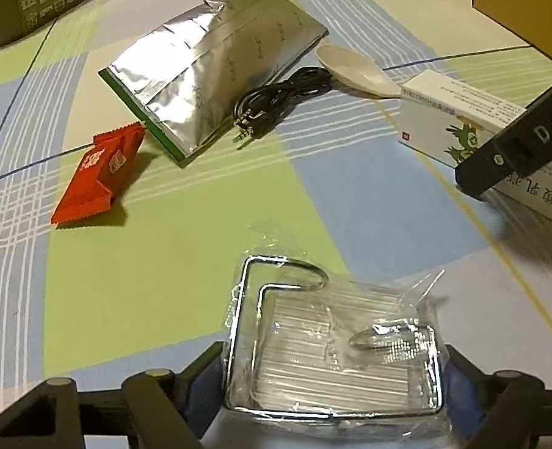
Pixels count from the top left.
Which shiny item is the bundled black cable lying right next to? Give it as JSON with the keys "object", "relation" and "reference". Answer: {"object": "black cable", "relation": "next to", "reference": "silver foil pouch"}
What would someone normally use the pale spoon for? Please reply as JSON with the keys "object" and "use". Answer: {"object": "spoon", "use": "scooping, stirring or eating food"}
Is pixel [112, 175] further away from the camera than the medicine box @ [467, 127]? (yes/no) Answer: Yes.
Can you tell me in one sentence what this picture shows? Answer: Black gripper fingers hold a bent metal item wrapped in clear plastic above a checked tablecloth, with a foil pouch, a red packet, a black cable, a pale spoon and a white box further back.
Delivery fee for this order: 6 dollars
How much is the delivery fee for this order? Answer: The delivery fee is 6 dollars.
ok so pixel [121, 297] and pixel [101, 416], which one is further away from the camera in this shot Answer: Pixel [121, 297].
